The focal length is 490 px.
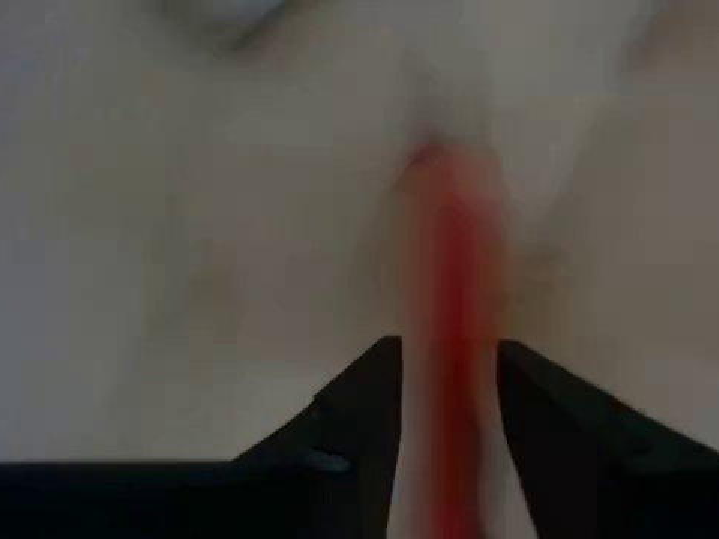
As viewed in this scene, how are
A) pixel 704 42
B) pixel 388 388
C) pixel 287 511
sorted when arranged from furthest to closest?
pixel 704 42
pixel 388 388
pixel 287 511

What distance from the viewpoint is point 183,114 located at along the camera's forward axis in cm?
11.7

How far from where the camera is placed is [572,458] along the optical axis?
0.213 ft

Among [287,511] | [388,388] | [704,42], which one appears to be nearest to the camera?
[287,511]

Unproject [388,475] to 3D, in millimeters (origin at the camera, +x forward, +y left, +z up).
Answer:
(79, -5, -34)

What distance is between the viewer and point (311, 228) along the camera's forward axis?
12.2 centimetres

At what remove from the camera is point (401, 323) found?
0.124 m

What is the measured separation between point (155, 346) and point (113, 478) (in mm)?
96

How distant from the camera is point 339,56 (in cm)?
11.5

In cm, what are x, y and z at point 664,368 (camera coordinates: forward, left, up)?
(13.0, -8.7, -2.8)

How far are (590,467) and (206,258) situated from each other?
0.096m

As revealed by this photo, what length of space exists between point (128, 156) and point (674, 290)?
0.145m

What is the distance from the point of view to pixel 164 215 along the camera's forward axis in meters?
0.121

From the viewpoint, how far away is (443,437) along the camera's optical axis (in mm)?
125

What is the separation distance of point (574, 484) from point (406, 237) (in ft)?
0.230

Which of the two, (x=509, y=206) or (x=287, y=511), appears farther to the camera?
(x=509, y=206)

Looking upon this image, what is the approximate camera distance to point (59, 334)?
0.413ft

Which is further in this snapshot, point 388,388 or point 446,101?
point 446,101

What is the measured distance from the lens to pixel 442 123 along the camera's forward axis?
117 millimetres

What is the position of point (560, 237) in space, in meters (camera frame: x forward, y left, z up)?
(0.123, -0.053, 0.008)

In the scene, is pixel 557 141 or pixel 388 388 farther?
pixel 557 141

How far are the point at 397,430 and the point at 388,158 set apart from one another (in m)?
0.065

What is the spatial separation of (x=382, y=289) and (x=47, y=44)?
0.304ft
